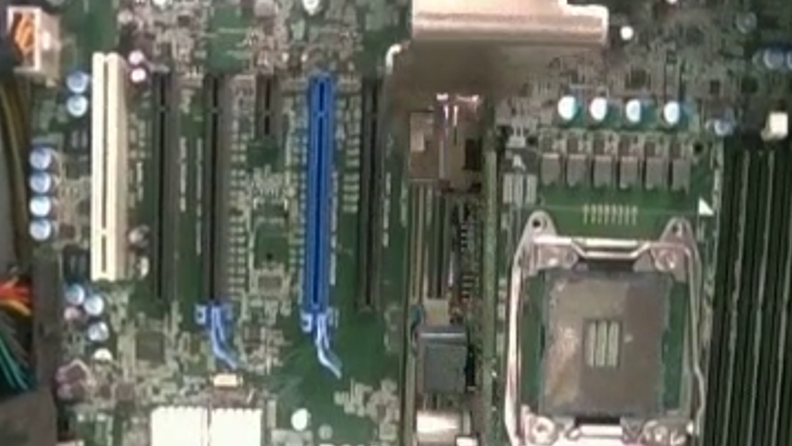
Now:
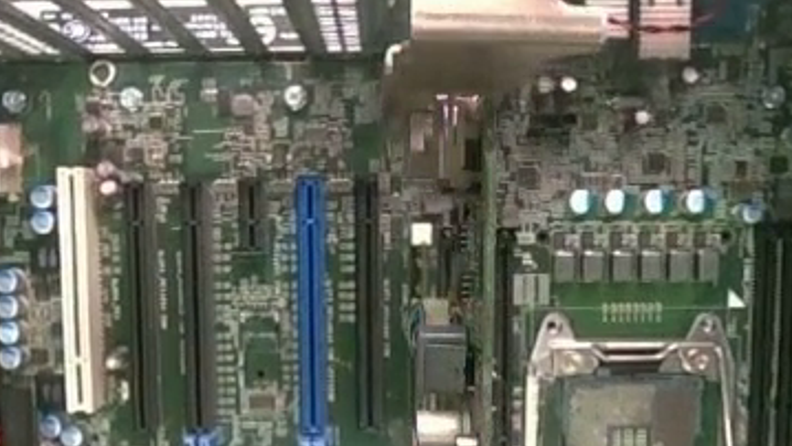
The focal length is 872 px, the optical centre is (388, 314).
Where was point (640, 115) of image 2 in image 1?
[625, 31]
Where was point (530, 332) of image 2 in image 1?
[517, 228]
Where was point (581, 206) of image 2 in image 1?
[568, 112]
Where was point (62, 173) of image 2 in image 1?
[98, 59]
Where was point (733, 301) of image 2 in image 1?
[703, 208]
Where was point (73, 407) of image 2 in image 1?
[97, 275]
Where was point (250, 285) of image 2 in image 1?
[263, 174]
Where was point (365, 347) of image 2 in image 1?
[365, 235]
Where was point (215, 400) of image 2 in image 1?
[226, 279]
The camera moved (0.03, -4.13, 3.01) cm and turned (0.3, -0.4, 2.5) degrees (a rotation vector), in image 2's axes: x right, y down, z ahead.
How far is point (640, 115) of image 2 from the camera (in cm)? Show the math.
Match in image 1: (625, 31)
Lens distortion: small
With the camera's turn undone = (625, 31) rotated by (-0.3, 0.4, -2.5) degrees = (619, 25)
Shift in y = 25 - 115 = -90 px
Pixels from centre = 25 - 314 = -289 px
Depth = (focal length * move down - pixels from centre * move ahead) / shift = (872 * (-4.13) - (-289) * 3.01) / (-90) = (-3601.36 - (-869.89)) / (-90) = -2731.47 / (-90) = 30.3 cm
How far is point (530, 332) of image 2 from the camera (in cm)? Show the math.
Match in image 1: (517, 228)
Lens distortion: small
With the camera's turn undone = (517, 228) rotated by (-0.3, 0.4, -2.5) degrees = (519, 227)
Shift in y = 227 - 332 = -105 px
Pixels from centre = 227 - 314 = -87 px
Depth = (focal length * move down - pixels from centre * move ahead) / shift = (872 * (-4.13) - (-87) * 3.01) / (-105) = (-3601.36 - (-261.87)) / (-105) = -3339.49 / (-105) = 31.8 cm
